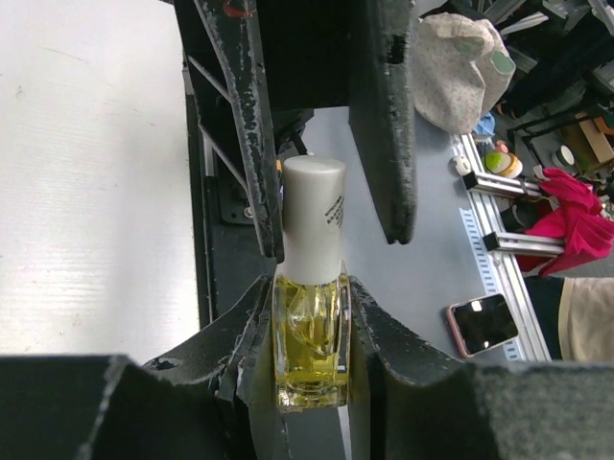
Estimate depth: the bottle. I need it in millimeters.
around 113 millimetres
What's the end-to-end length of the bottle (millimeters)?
around 69 millimetres
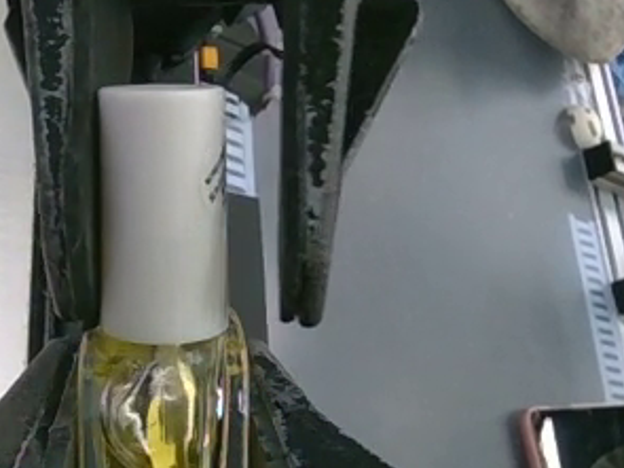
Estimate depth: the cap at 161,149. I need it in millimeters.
around 115 millimetres
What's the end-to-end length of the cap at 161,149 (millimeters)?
around 33 millimetres
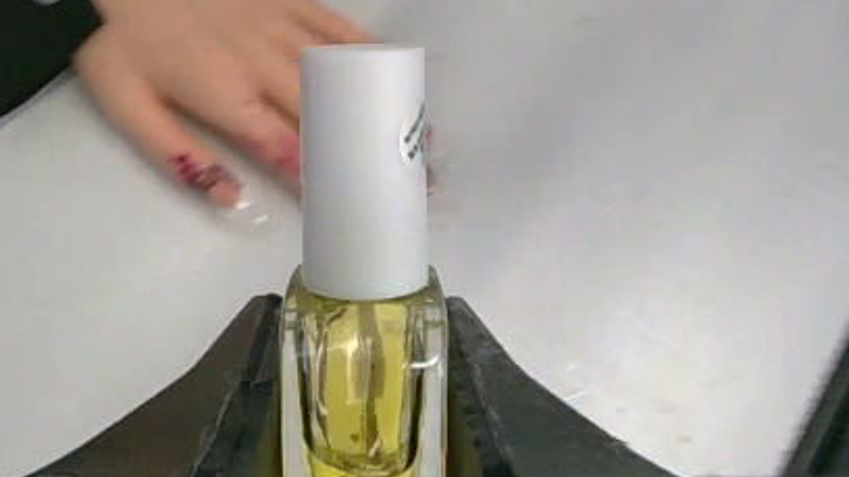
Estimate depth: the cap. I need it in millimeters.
around 110 millimetres
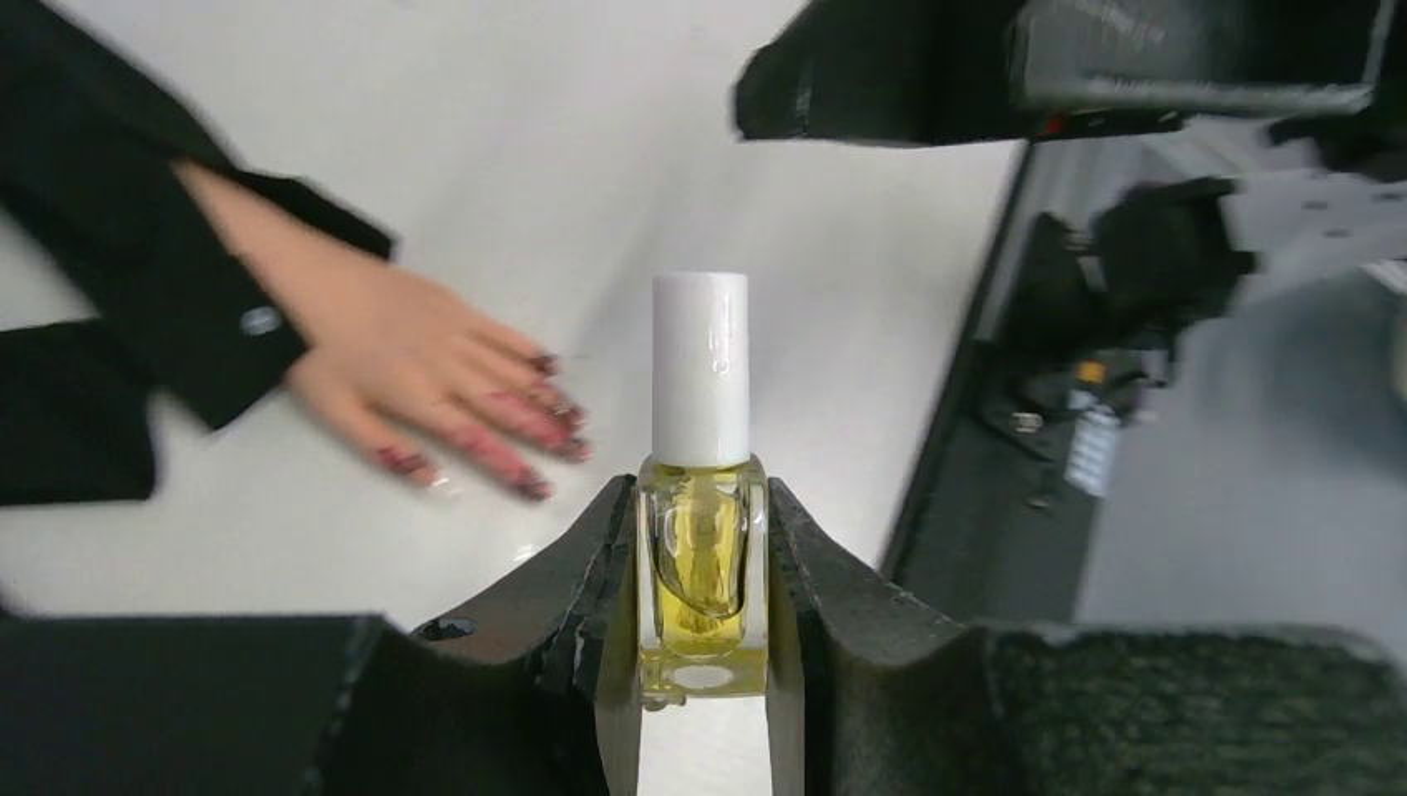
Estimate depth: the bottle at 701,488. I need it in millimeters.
around 116 millimetres
